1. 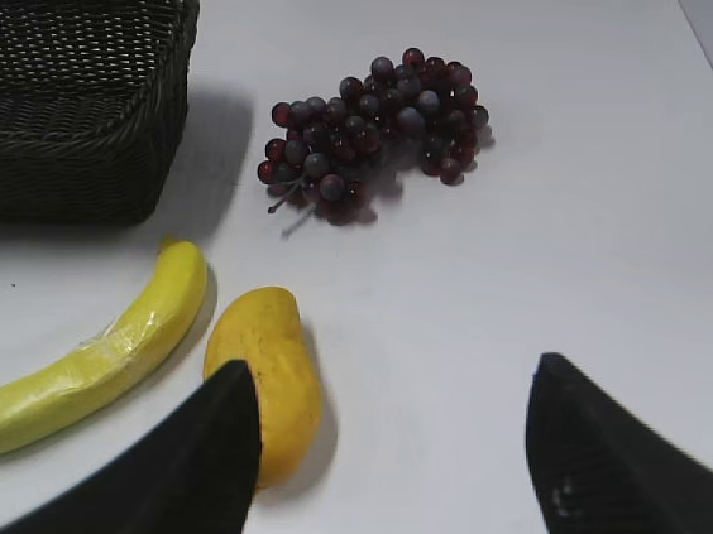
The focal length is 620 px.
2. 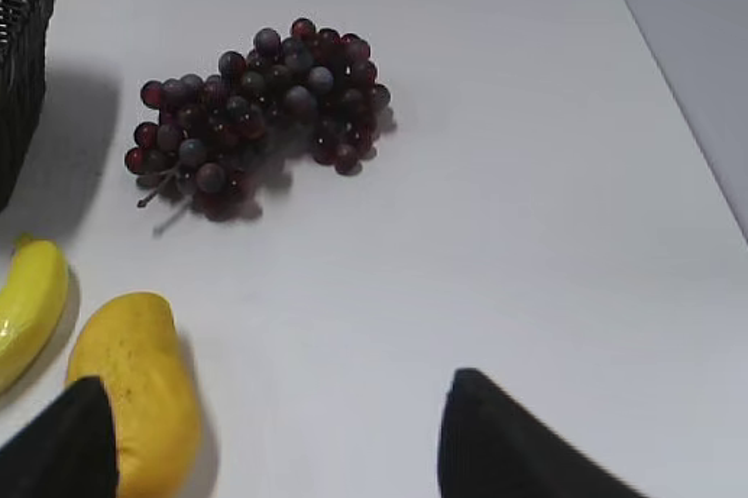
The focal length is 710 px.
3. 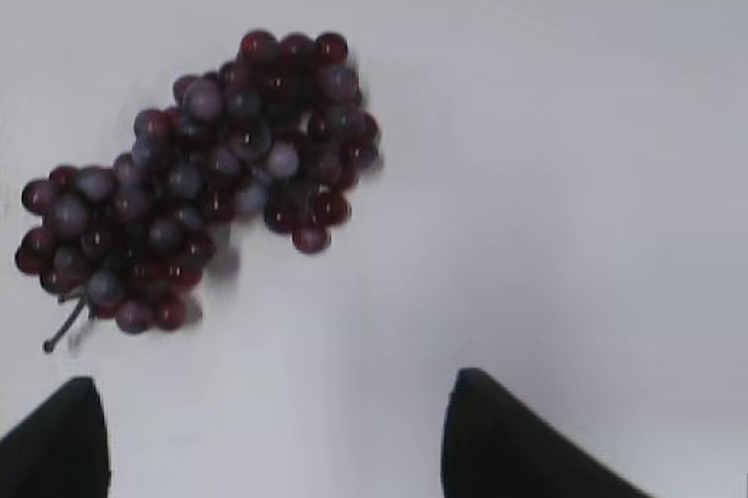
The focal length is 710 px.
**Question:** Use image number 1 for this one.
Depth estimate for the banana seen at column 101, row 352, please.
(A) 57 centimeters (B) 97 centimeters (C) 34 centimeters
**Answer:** C

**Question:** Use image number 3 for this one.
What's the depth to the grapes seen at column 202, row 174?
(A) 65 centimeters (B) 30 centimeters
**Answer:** B

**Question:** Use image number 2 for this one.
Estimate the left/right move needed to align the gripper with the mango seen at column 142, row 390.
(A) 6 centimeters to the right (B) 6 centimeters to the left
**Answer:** B

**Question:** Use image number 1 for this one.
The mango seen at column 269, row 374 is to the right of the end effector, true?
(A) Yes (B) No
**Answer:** B

